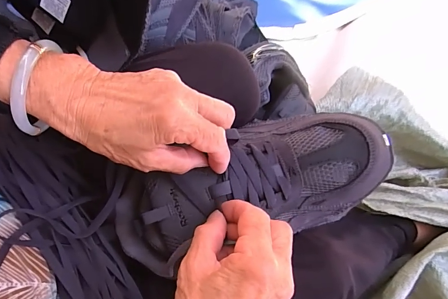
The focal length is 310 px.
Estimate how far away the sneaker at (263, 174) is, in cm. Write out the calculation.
Opposite edges: (116, 235), (388, 137)
Physical size across the line of sight ≈ 25.4 cm
Apparent size = sqrt((388 - 116)^2 + (235 - 137)^2) = 289 px
Depth = focal length * physical size / apparent size = 310 * 25.4 / 289 = 27.2 cm
